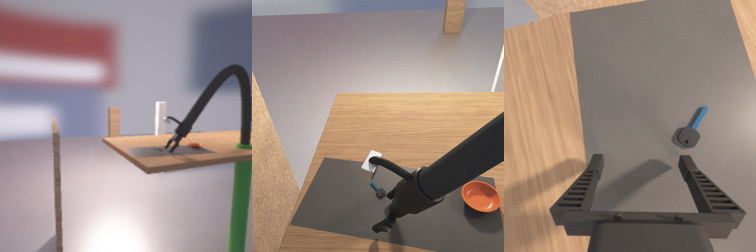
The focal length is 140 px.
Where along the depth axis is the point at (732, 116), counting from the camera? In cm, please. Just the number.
15.3
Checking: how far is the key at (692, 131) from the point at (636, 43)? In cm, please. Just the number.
12.6
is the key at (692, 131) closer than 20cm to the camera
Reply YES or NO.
YES
